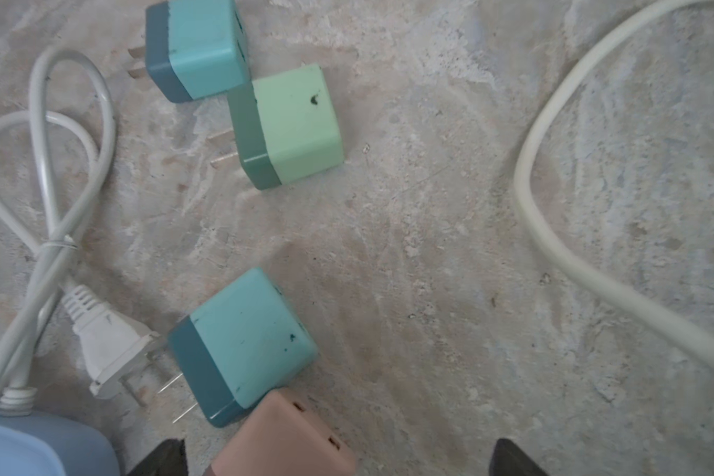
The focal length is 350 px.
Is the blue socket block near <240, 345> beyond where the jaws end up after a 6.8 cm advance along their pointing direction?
no
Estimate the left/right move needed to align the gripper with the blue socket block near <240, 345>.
3.1 cm left
